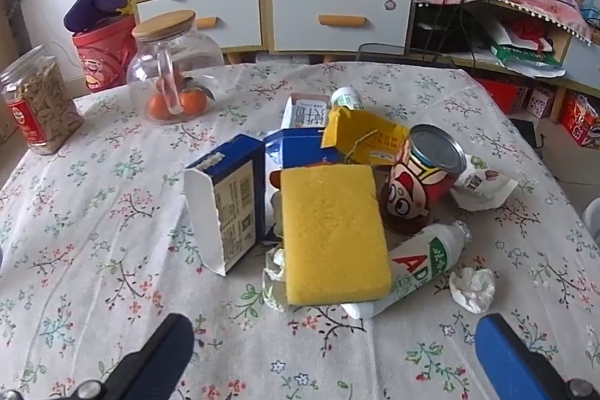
closest to cam between the yellow wrapper and the yellow sponge? Reply in plain English.
Answer:
The yellow sponge is nearer.
Is the yellow sponge more than 0.1 metres in width? Yes or no?
Answer:
no
depth from camera for the white bottle
I need it in m. Round it. Reply in plain English.
Answer:
Estimated at 0.23 metres.
how far apart the yellow wrapper at pixel (368, 139) and the white bottle at pixel (432, 252)
I need it in m. Round it. Reply in plain English.
Answer:
0.13 metres or so.
